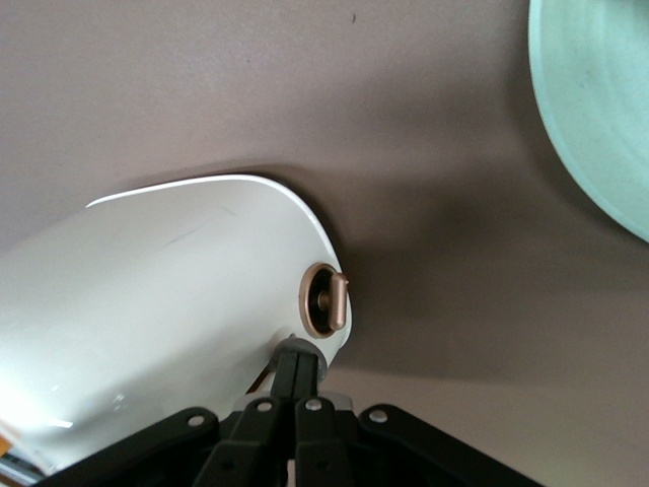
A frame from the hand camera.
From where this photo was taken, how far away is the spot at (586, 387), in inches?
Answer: 8.5 in.
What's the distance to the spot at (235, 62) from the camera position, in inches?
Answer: 8.2 in.
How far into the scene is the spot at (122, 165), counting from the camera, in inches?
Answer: 11.3 in.
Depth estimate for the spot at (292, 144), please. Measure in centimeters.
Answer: 21.7 cm.
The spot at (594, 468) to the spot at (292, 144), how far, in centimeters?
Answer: 27.2 cm.
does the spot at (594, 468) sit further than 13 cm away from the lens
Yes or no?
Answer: Yes.
